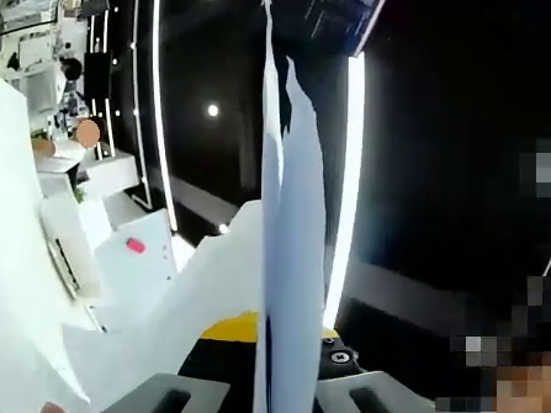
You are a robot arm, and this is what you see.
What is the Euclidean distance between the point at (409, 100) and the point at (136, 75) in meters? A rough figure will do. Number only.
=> 5.0
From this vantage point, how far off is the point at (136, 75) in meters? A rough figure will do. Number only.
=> 4.2
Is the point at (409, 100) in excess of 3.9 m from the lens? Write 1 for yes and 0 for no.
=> 0
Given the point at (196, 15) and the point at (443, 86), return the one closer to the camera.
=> point at (443, 86)
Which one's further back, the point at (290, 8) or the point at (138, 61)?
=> point at (138, 61)
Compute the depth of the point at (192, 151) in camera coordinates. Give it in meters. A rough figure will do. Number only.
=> 3.7
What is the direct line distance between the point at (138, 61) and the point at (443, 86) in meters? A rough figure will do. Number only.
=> 5.1
